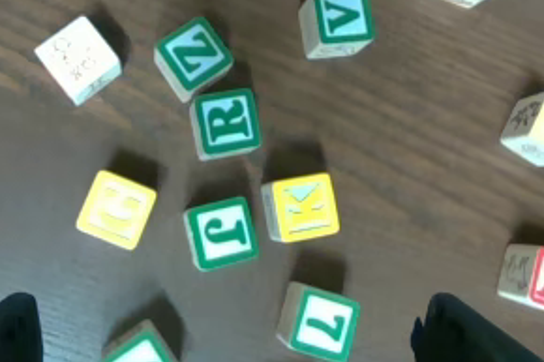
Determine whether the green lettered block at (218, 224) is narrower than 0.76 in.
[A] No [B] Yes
A
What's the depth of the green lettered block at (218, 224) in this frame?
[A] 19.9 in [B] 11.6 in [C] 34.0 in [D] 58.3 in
B
